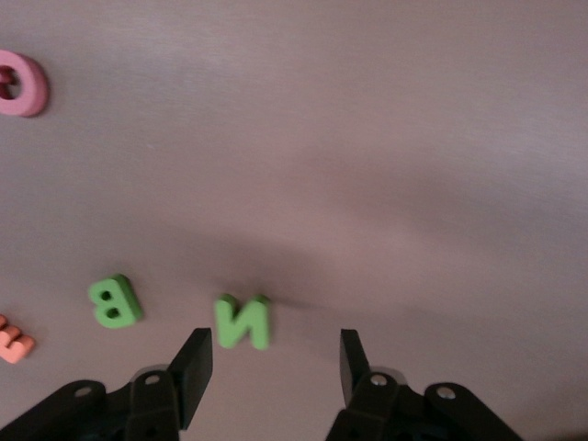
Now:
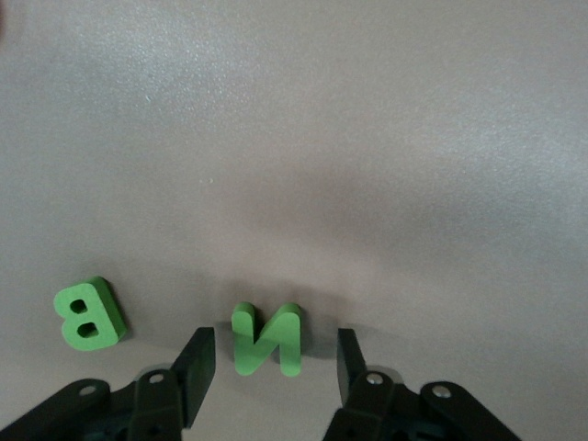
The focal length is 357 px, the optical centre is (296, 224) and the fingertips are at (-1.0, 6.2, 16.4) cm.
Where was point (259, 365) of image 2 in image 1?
[238, 340]
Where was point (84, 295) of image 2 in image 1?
[109, 287]
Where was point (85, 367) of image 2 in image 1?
[111, 340]
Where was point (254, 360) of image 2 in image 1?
[234, 337]
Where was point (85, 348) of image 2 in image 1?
[112, 326]
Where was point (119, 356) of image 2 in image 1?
[136, 333]
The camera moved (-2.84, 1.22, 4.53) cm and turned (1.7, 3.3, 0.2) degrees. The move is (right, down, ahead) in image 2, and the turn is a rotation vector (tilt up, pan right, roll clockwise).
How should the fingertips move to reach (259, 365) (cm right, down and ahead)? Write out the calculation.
In image 1: (238, 340)
Lens distortion: small
Without the rotation = (238, 340) rotated by (-1.7, -3.3, -0.2) degrees = (216, 353)
Parallax in x = 216 − 259 = -43 px
Pixels from centre = 216 − 296 = -80 px
Depth = (focal length × move right − pixels from centre × move ahead) ÷ parallax = (357 × (-2.84) − (-80) × 4.53) ÷ (-43) = (-1013.88 − (-362.4)) ÷ (-43) = -651.48 ÷ (-43) = 15.2 cm
Right of the camera = (x − centre x) × depth ÷ focal length = (259 − 296) × 15.2 ÷ 357 = -1.6 cm
Down from the camera = (y − centre y) × depth ÷ focal length = (365 − 224) × 15.2 ÷ 357 = 6.0 cm
From the fingertips = (right, down, depth) − fingertips = (-1.6, 6.0, 15.2) − (-1.0, 6.2, 16.4) = (-0.6, -0.2, -1.2) cm
If I closed now, would that point be between the fingertips? yes
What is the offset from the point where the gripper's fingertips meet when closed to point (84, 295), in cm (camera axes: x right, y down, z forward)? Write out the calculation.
In image 1: (109, 287)
Lens distortion: small
Without the rotation = (109, 287) rotated by (-1.7, -3.3, -0.2) degrees = (81, 301)
Parallax in y = 301 − 295 = 6 px, too small to triangulate
Depth ≈ 15.3 cm
Right of the camera = (x − centre x) × depth ÷ focal length = (84 − 296) × 15.3 ÷ 357 = -9.1 cm
Down from the camera = (y − centre y) × depth ÷ focal length = (295 − 224) × 15.3 ÷ 357 = 3.0 cm
From the fingertips = (right, down, depth) − fingertips = (-9.1, 3.0, 15.3) − (-1.0, 6.2, 16.4) = (-8.1, -3.2, -1.1) cm
If I closed now, would that point be between the fingertips? no
